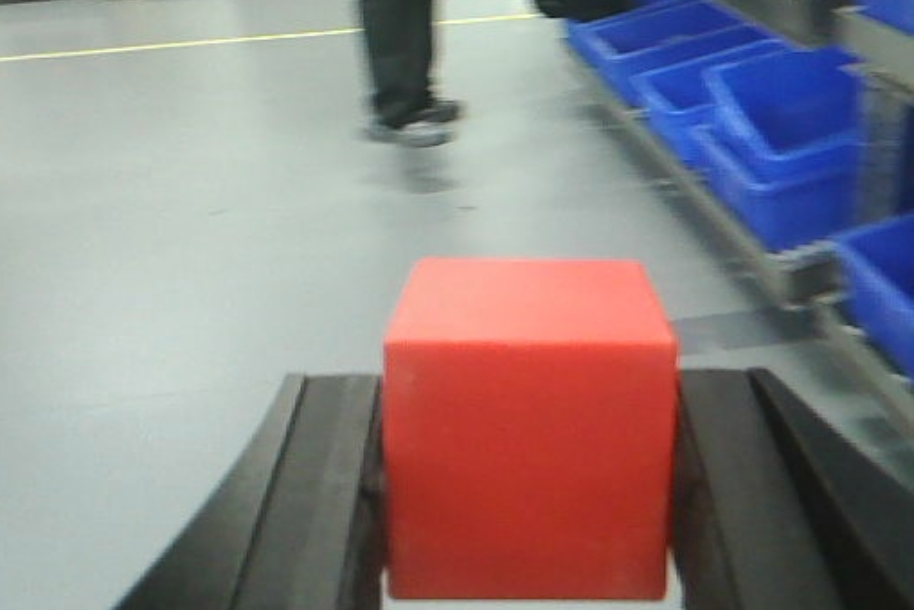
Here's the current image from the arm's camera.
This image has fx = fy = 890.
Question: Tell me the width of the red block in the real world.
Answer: 35 mm

